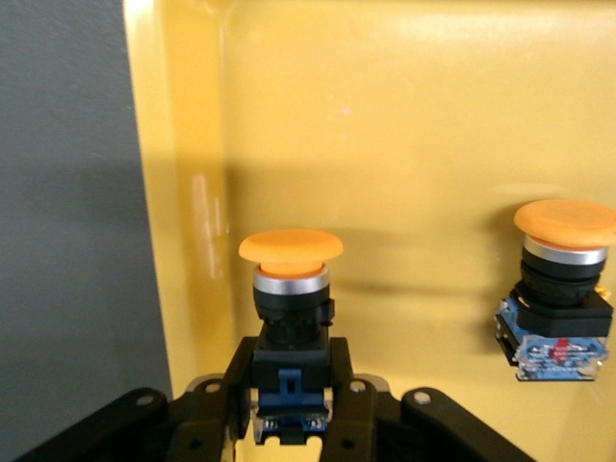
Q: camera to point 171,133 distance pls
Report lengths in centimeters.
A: 14.4 cm
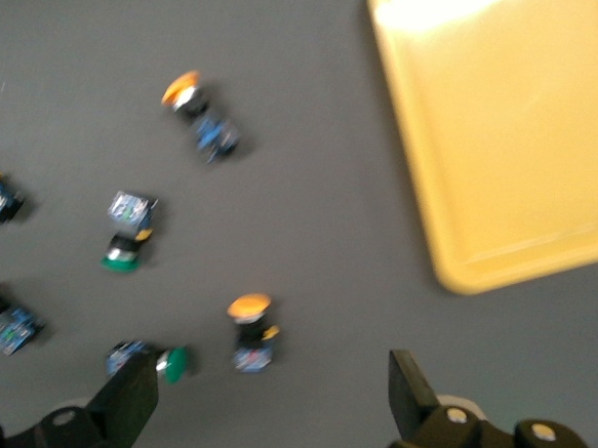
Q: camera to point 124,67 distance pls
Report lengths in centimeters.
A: 40.6 cm
